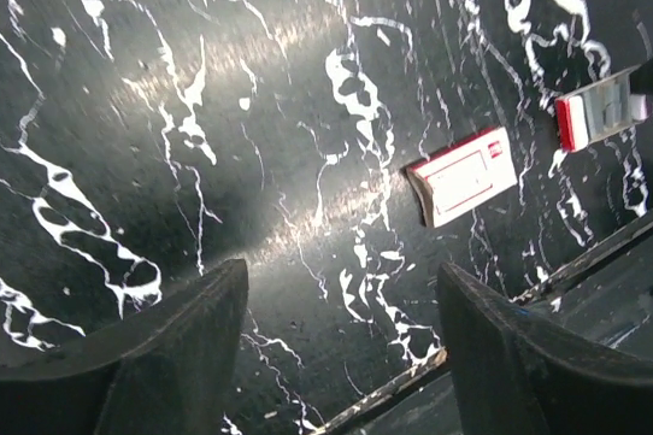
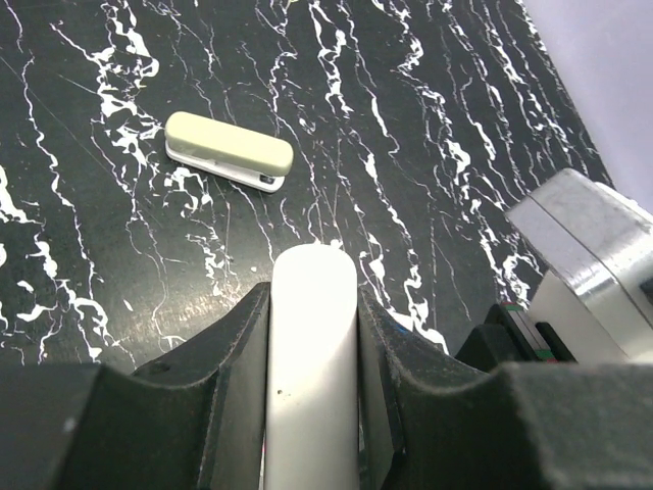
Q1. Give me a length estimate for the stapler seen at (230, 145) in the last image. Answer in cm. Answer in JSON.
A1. {"result_cm": 10.2}

